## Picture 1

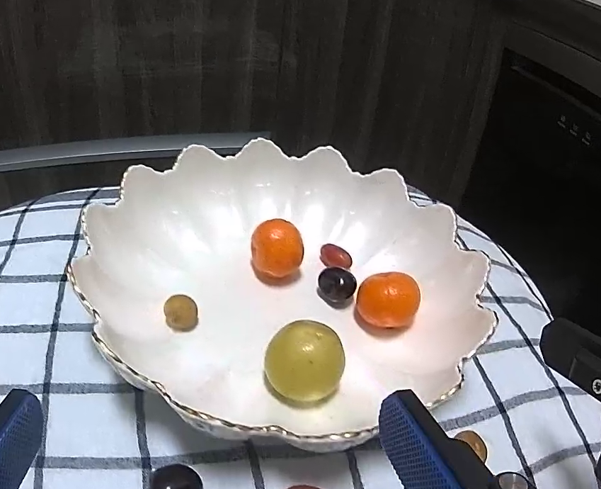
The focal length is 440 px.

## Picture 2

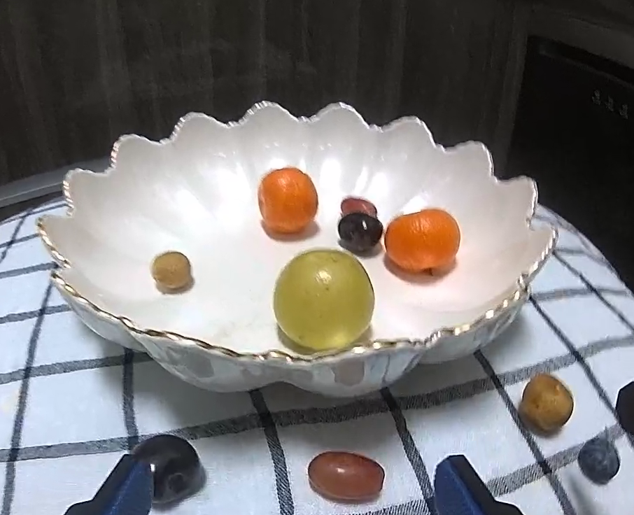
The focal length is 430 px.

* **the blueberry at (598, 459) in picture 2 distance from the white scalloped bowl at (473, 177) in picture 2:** 7.9 inches
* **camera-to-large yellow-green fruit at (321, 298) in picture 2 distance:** 7.3 inches
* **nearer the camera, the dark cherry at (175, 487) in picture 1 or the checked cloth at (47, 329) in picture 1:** the dark cherry
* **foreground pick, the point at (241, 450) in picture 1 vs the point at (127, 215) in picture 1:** the point at (241, 450) in picture 1
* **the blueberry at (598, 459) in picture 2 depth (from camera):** 5.8 inches
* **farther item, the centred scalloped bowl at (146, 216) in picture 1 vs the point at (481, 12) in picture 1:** the point at (481, 12) in picture 1
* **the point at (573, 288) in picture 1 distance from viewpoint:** 23.2 inches
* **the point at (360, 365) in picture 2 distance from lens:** 5.1 inches
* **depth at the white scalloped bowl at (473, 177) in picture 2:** 11.3 inches
